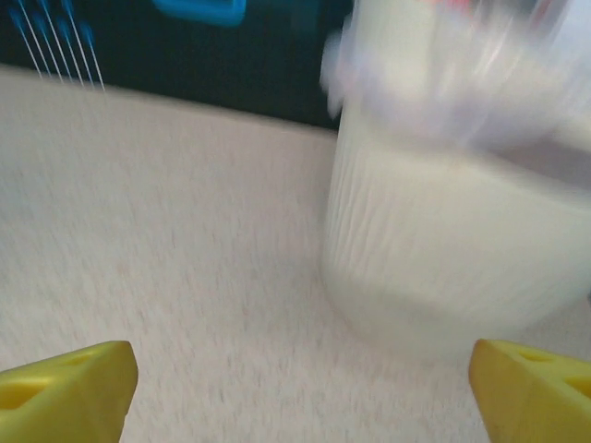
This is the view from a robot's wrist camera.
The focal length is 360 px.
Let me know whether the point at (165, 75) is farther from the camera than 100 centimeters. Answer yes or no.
No.
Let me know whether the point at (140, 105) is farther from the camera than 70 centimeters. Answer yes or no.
No.
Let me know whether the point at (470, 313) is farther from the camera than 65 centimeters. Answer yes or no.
No.
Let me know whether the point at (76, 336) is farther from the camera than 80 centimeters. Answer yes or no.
No.
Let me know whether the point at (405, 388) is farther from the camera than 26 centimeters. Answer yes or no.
Yes.
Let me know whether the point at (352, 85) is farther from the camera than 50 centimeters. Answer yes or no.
No.
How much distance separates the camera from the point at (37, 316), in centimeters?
34
